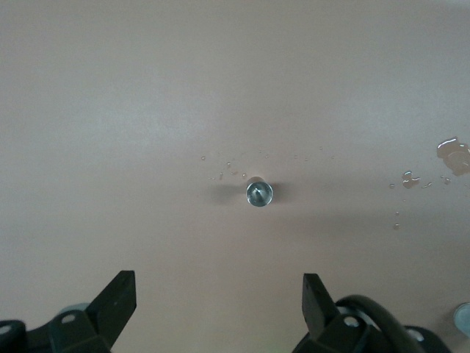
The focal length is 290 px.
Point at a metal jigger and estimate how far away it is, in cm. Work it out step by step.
Position in the image: (258, 194)
Opposite edges: (247, 197), (273, 190)
Span in the image = sqrt((273 - 247)**2 + (197 - 190)**2) = 27 px
True span ~ 5.6 cm
Depth = focal length * true span / span in the image = 290 * 5.6 / 27 = 60.1 cm
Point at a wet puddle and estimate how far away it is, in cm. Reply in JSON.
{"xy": [453, 154], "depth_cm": 61.5}
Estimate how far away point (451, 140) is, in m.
0.61
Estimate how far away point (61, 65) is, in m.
0.61
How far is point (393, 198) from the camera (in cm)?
62.8
